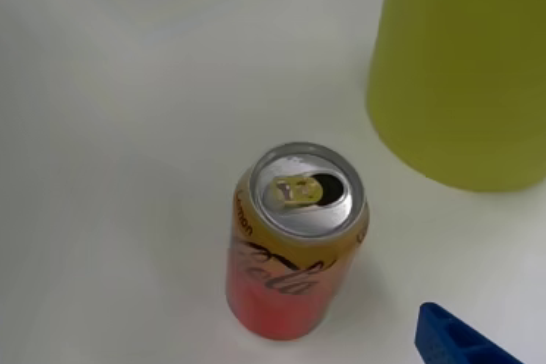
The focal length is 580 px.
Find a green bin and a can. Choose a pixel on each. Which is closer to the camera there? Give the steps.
Green bin: at (480, 24), depth ~ 30.9 cm
Can: at (294, 242), depth ~ 25.7 cm
Compare the depths: 25.7 < 30.9
Closer to the camera: can
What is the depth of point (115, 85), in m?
0.47
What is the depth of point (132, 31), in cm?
51.6
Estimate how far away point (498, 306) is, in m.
0.37
